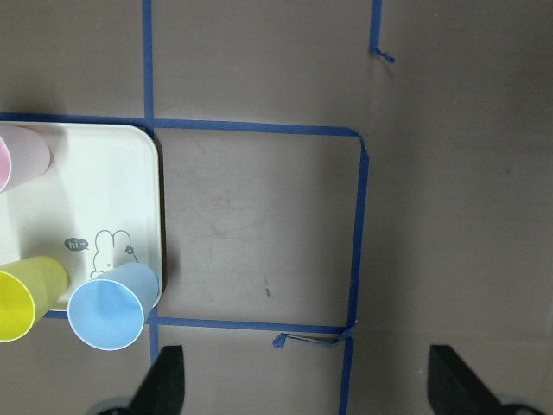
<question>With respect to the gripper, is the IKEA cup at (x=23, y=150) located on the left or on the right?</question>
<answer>Easy: left.</answer>
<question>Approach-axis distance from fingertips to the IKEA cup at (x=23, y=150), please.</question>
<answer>Looks like 9.6 inches.</answer>
